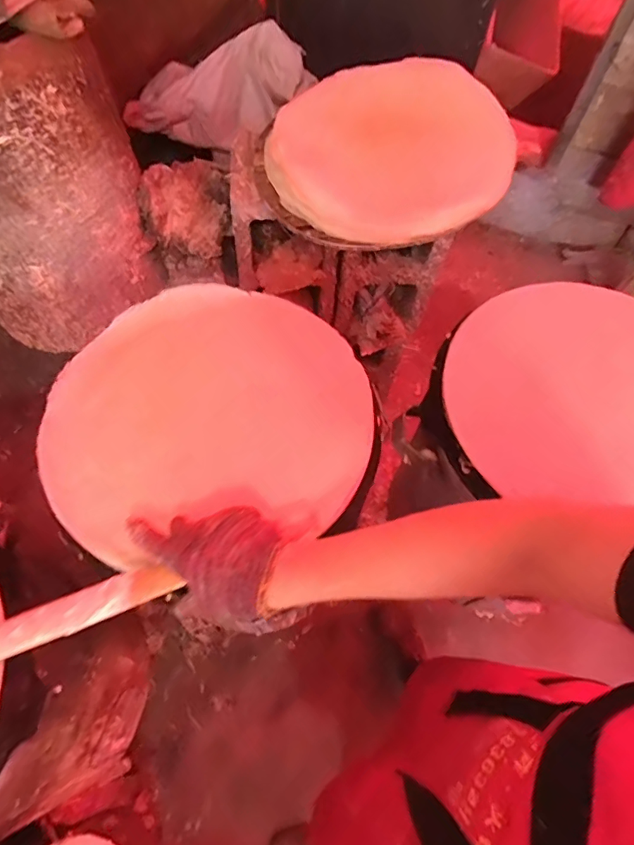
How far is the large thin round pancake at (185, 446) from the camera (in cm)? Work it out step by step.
Opposite edges: (38, 429), (375, 426)
Physical span ~ 39.9 cm
Span in the image = sqrt((375 - 38)**2 + (429 - 426)**2) = 337 px
Focal length ~ 510 px
Distance from the camera = focal length * physical span / span in the image = 510 * 39.9 / 337 = 60.4 cm
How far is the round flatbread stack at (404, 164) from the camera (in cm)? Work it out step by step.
Opposite edges: (263, 151), (515, 151)
Physical span ~ 39.7 cm
Span in the image = 515 - 263 = 252 px
Distance from the camera = focal length * physical span / span in the image = 510 * 39.7 / 252 = 80.3 cm
